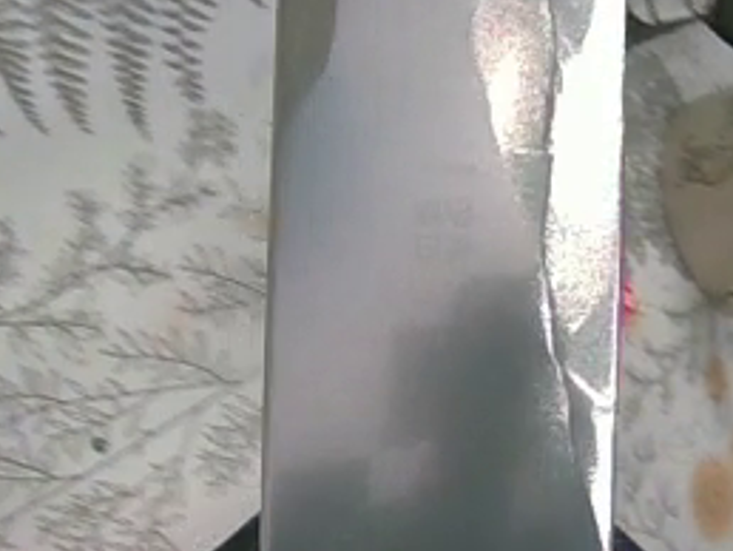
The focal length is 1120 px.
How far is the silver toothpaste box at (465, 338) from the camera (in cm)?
11.7
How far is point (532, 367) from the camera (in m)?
0.118
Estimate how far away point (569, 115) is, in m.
0.119
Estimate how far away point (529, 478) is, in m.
0.117
